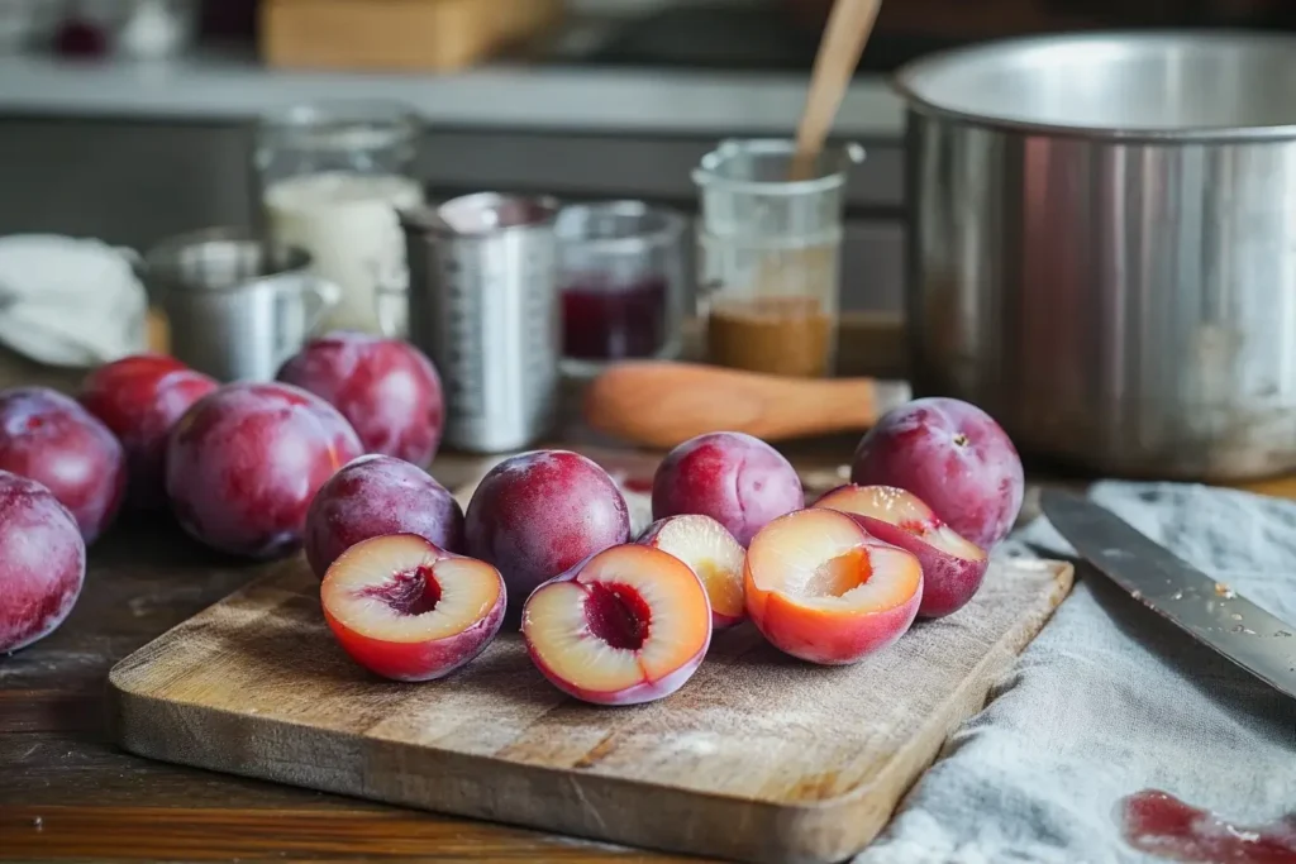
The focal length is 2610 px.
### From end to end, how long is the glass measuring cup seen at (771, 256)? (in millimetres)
The length of the glass measuring cup seen at (771, 256) is about 93 millimeters.

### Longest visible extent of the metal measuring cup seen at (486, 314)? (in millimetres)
Physically, the metal measuring cup seen at (486, 314) is about 97 millimeters in length.

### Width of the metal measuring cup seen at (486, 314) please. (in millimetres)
In reality, the metal measuring cup seen at (486, 314) is 65 millimeters wide.

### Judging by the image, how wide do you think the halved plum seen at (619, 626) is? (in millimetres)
The width across the halved plum seen at (619, 626) works out to 54 millimeters.

